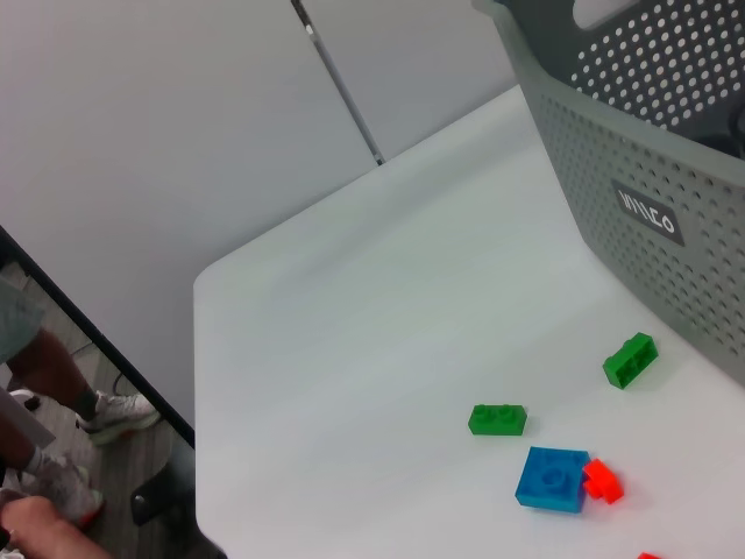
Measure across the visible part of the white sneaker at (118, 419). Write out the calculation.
True size ≈ 12.0 cm
Opposite edges: (109, 395), (124, 434)
Apparent size = √((124 - 109)² + (434 - 395)²) = 42 px
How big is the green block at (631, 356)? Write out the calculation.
True size ≈ 3.4 cm
Opposite edges: (608, 380), (651, 337)
Apparent size = √((651 - 608)² + (380 - 337)²) = 61 px
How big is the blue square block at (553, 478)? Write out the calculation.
True size ≈ 3.1 cm
Opposite edges: (522, 474), (582, 482)
Apparent size = √((582 - 522)² + (482 - 474)²) = 61 px
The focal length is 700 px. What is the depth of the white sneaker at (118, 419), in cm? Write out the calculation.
Distance from the camera = focal length × true size / apparent size = 700 × 12.0 / 42 = 200.0 cm
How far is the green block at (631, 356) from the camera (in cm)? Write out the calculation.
Distance from the camera = focal length × true size / apparent size = 700 × 3.4 / 61 = 39.0 cm
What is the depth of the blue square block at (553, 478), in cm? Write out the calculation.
Distance from the camera = focal length × true size / apparent size = 700 × 3.1 / 61 = 35.6 cm
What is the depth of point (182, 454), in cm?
164.2
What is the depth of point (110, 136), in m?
0.72
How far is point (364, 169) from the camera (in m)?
0.81
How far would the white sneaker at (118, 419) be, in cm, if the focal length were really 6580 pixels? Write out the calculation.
Distance from the camera = focal length × true size / apparent size = 6580 × 12.0 / 42 = 1880.0 cm
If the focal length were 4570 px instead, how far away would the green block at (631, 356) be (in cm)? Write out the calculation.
Distance from the camera = focal length × true size / apparent size = 4570 × 3.4 / 61 = 254.7 cm
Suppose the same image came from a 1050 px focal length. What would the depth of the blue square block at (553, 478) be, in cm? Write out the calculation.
Distance from the camera = focal length × true size / apparent size = 1050 × 3.1 / 61 = 53.4 cm
